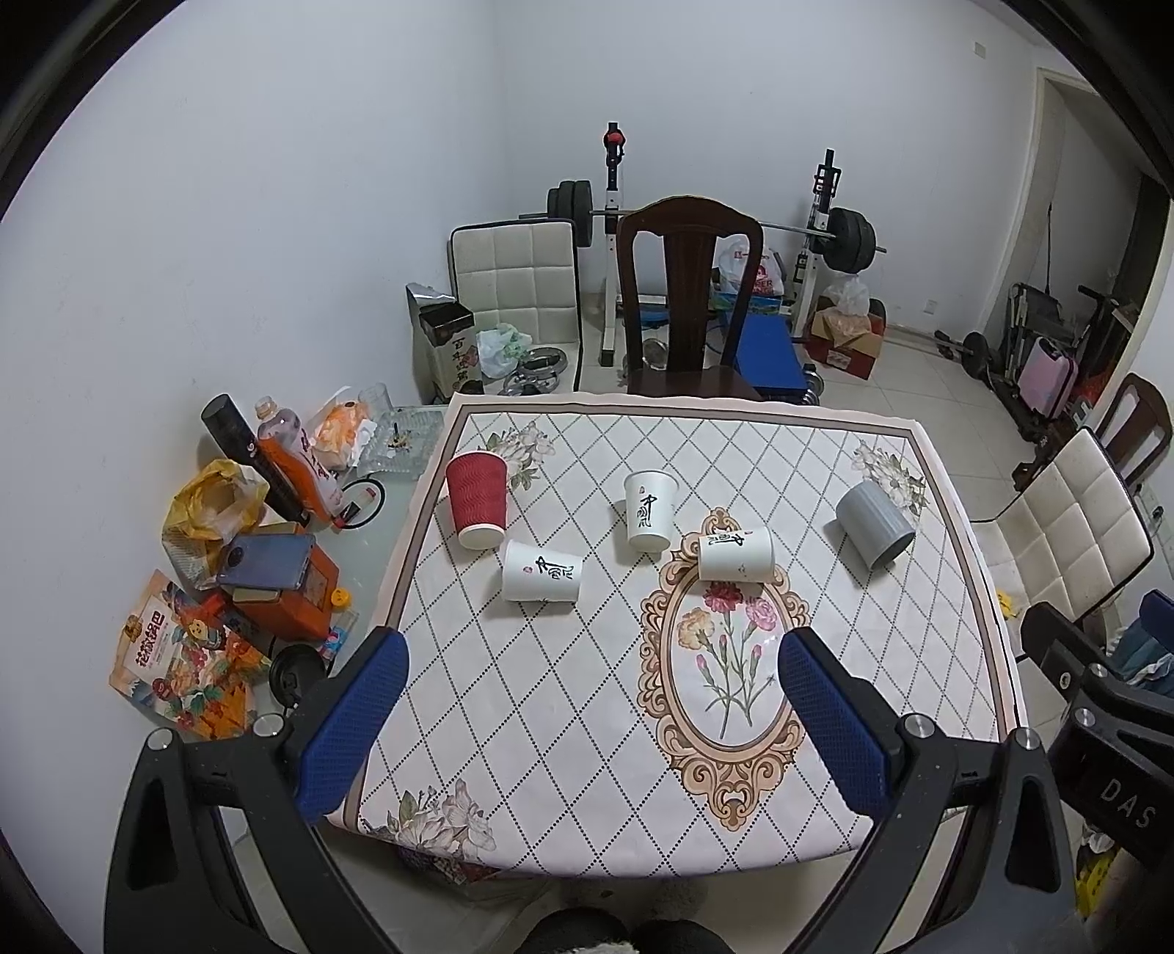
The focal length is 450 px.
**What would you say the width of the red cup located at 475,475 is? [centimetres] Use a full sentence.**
Edge to edge, the red cup located at 475,475 spans 7.1 centimetres.

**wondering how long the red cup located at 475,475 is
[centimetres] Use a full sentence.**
The overall length of the red cup located at 475,475 works out to 12.6 centimetres.

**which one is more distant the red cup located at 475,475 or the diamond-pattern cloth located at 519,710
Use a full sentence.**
Of the red cup located at 475,475 and the diamond-pattern cloth located at 519,710, the more remote from the camera is the red cup.

